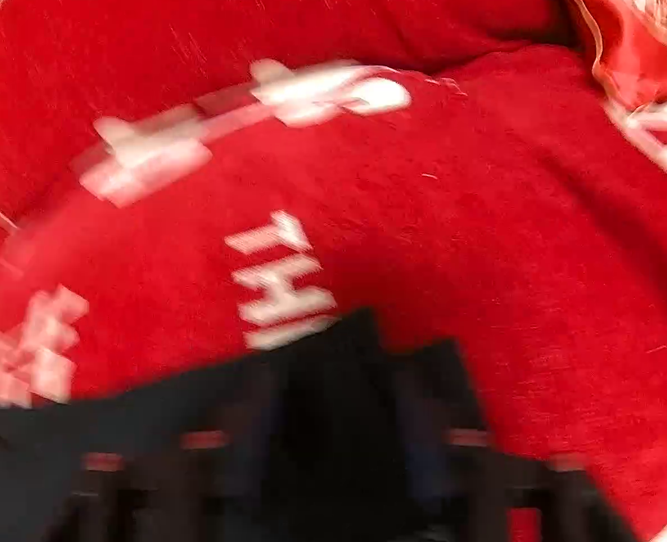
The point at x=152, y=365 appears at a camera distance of 15.7cm.
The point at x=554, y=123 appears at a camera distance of 25.3cm.
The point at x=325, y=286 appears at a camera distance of 16.6cm.
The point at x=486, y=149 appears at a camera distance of 22.2cm.
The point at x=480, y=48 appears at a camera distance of 34.1cm.
